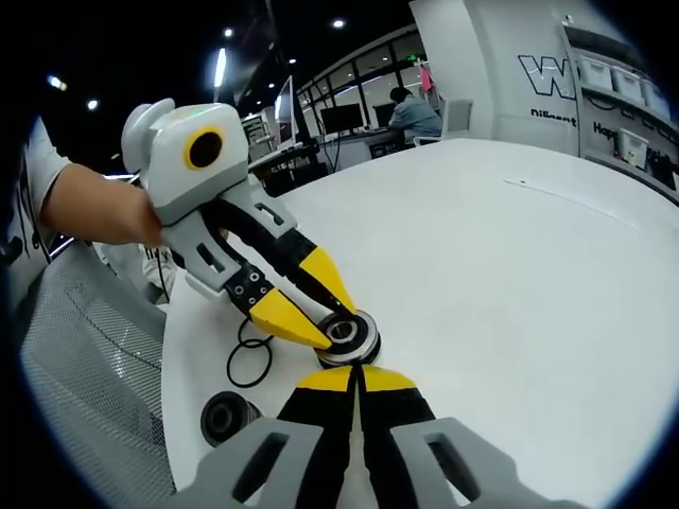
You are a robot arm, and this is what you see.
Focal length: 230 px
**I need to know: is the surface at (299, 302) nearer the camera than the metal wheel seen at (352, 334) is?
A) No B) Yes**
A

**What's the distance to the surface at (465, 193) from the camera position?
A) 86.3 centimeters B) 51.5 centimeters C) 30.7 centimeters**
C

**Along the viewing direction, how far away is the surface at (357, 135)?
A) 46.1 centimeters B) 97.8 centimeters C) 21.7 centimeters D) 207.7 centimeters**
D

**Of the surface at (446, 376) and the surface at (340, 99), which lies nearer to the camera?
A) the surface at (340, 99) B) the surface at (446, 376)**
B

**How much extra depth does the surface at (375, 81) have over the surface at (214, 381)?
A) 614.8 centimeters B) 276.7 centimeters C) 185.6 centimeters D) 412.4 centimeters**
B

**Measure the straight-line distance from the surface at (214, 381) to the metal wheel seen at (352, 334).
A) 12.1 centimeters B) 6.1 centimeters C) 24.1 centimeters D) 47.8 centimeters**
A

